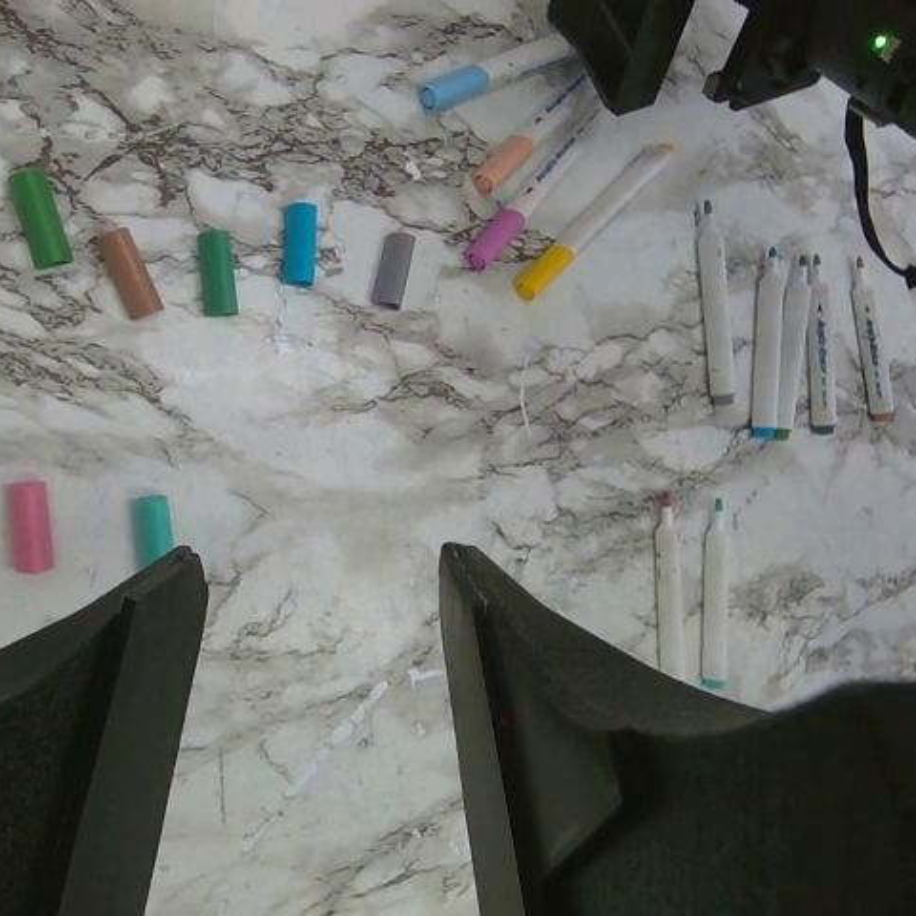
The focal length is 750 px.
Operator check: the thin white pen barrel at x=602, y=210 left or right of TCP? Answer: right
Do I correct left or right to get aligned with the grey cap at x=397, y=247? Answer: right
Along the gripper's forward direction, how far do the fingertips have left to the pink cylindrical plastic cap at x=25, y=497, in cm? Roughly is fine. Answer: 7 centimeters
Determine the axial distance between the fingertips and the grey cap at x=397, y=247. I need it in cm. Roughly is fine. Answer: 19 centimeters
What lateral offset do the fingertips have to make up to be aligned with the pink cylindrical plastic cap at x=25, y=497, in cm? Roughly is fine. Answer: left: 10 centimeters
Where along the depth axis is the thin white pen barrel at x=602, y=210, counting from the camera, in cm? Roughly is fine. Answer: 37 centimeters
